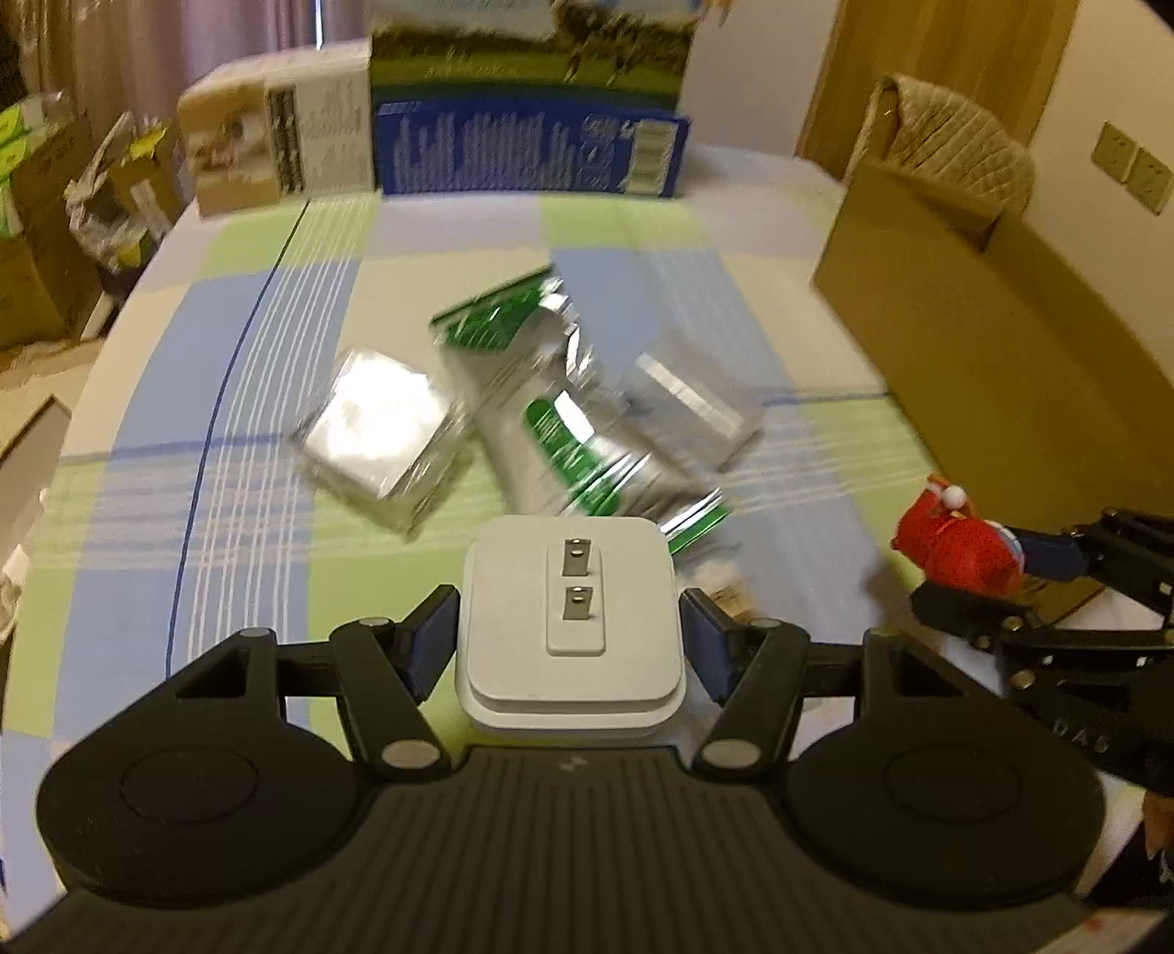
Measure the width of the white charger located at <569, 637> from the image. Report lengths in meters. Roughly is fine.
0.05 meters
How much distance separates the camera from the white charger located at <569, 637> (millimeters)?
124 millimeters
